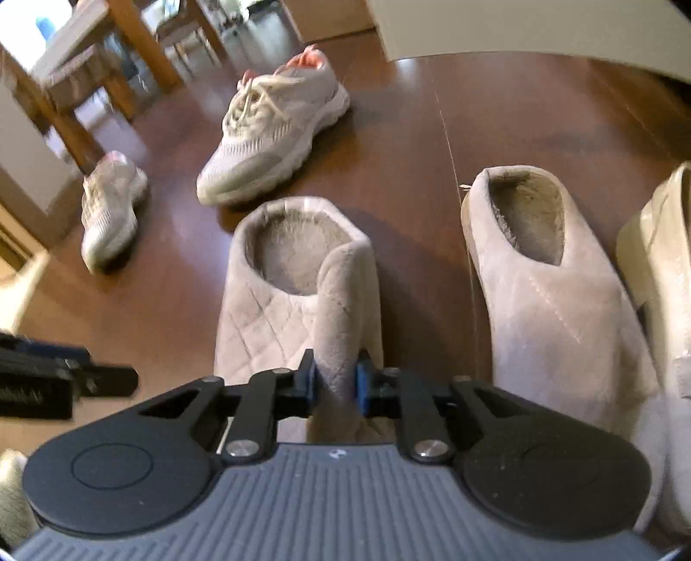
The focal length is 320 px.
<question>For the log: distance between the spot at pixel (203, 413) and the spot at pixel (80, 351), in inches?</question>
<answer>4.4</answer>
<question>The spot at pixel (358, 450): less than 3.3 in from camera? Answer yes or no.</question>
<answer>yes</answer>
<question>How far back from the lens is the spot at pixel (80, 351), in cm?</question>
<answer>12.3</answer>
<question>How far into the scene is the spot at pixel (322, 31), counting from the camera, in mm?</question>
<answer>694</answer>
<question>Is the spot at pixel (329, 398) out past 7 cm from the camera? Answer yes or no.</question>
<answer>yes</answer>
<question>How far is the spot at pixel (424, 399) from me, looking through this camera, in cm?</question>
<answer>7.6</answer>
